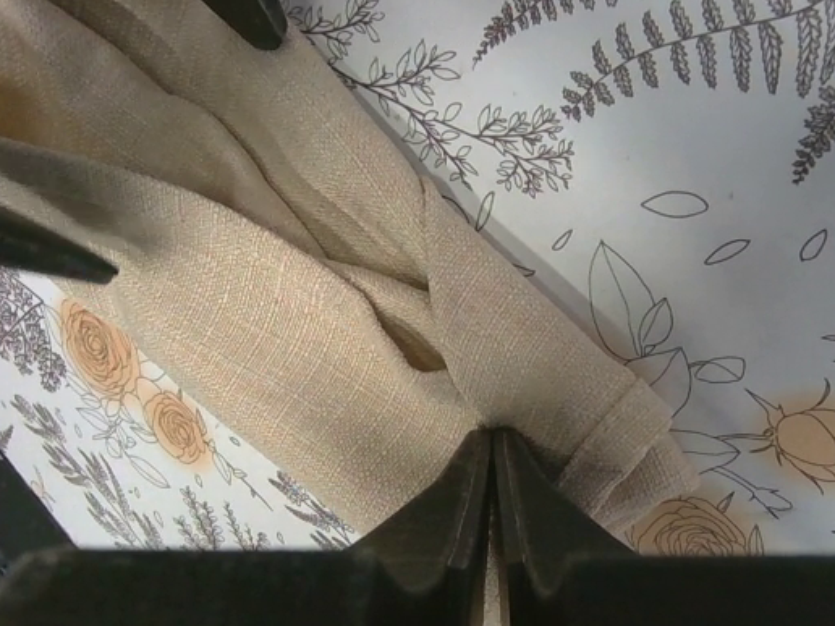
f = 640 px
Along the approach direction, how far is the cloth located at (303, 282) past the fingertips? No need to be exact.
2 centimetres.

